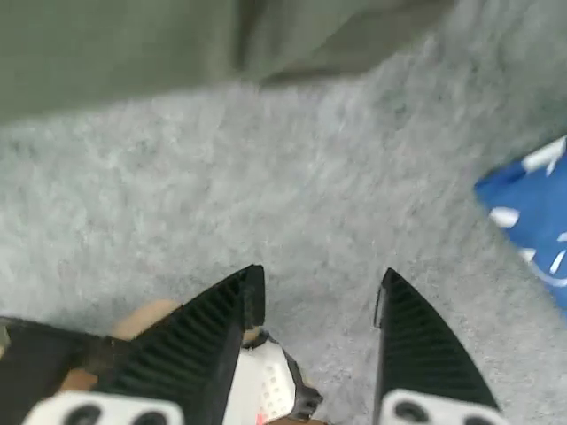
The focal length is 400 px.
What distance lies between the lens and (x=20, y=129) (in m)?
0.182

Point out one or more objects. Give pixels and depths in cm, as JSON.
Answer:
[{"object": "blue shirt", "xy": [532, 220], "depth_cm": 17.2}, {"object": "dark shirt", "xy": [132, 43], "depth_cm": 15.7}]

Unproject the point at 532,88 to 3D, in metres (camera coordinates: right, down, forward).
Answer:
(0.093, -0.048, 0.156)

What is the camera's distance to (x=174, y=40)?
15.5 centimetres

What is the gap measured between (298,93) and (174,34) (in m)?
0.052

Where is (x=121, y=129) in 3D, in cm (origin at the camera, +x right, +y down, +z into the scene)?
(-7.6, -3.7, 17.9)

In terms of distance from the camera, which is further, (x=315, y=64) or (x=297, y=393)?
(x=297, y=393)

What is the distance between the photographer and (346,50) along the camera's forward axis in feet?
0.501

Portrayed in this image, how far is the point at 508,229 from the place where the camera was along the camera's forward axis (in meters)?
0.179

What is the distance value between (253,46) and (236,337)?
0.108 m

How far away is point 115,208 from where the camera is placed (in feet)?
0.669

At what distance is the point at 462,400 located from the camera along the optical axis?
0.078m

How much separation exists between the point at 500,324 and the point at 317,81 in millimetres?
175

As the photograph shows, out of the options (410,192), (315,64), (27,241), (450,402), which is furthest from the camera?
(27,241)

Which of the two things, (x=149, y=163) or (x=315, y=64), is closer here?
(x=315, y=64)

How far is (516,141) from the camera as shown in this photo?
16.8 centimetres

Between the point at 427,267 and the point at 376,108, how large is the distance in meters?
0.093

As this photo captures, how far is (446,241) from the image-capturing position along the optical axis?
0.200m
